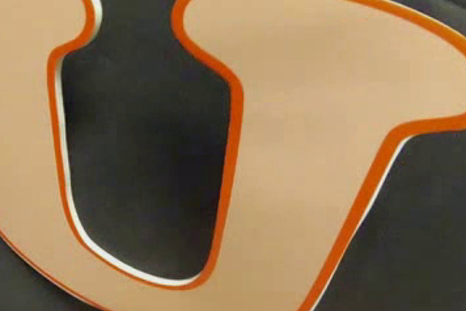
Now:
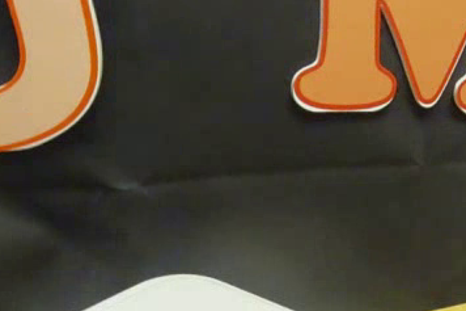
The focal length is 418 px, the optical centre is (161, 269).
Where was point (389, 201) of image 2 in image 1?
out of view
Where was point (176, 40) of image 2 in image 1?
[385, 298]
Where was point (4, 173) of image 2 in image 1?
out of view
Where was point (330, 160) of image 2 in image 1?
out of view
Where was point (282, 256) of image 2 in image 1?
out of view
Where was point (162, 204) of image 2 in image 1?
out of view
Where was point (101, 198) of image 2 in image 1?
out of view
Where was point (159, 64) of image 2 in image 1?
out of view
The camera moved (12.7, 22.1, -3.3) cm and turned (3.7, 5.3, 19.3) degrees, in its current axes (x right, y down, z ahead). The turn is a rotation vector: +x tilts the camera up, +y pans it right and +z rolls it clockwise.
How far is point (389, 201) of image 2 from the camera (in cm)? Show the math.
In image 1: out of view, so can't triangulate
Depth by eye ≈ 44.7 cm
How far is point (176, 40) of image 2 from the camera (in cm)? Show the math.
In image 1: (385, 298)
Lens distortion: too large to triangulate
Depth by eye ≈ 32.1 cm
